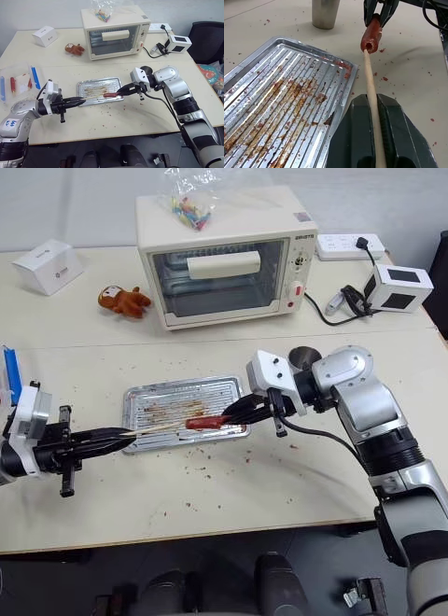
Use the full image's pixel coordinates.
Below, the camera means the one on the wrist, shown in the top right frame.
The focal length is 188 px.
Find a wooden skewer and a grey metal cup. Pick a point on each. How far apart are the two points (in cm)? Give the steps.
Wooden skewer: at (369, 88), depth: about 10.8 cm
Grey metal cup: at (326, 2), depth: about 36.3 cm
Gap in the image plane: about 18.2 cm
Depth gap = 36.3 - 10.8 = 25.5 cm
Straight-line distance = sqrt(gap in the image plane^2 + depth gap^2) = sqrt(18.2^2 + 25.5^2) = 31.3 cm
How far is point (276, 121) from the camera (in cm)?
20.2
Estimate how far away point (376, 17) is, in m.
0.23
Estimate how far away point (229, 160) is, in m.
0.16
